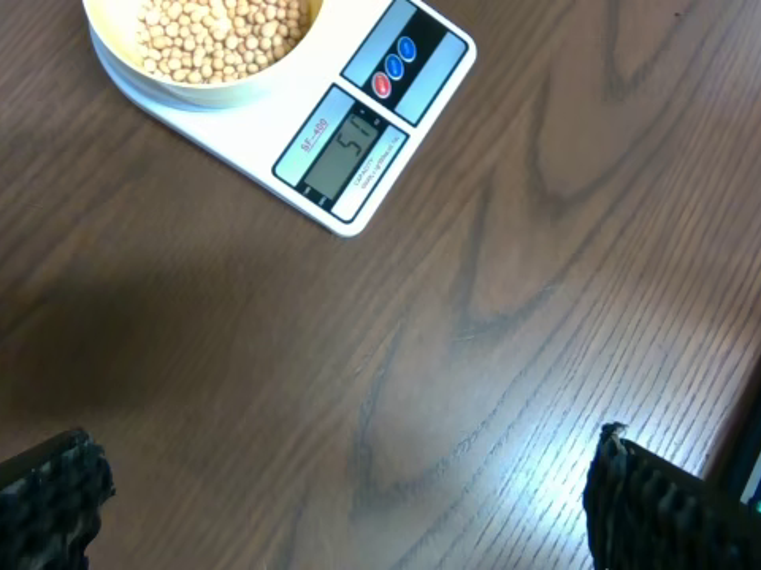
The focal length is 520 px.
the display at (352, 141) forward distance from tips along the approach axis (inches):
9.4
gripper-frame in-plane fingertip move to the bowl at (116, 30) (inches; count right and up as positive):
(-5.2, +2.9)
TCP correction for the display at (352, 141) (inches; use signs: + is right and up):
(+0.0, +0.6)
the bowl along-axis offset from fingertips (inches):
9.9
